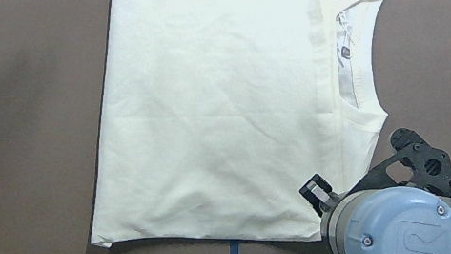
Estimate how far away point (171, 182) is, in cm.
78.8
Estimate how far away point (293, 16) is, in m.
0.884
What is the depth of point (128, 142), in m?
0.800
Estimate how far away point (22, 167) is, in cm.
81.5
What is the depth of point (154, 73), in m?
0.845
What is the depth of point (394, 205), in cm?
44.5
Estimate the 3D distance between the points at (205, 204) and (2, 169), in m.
0.254
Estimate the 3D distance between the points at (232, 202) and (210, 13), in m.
0.251
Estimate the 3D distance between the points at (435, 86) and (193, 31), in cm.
32.0
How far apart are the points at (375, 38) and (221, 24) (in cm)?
20.3
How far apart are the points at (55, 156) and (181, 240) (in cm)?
18.8
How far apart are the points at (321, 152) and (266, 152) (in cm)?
6.8
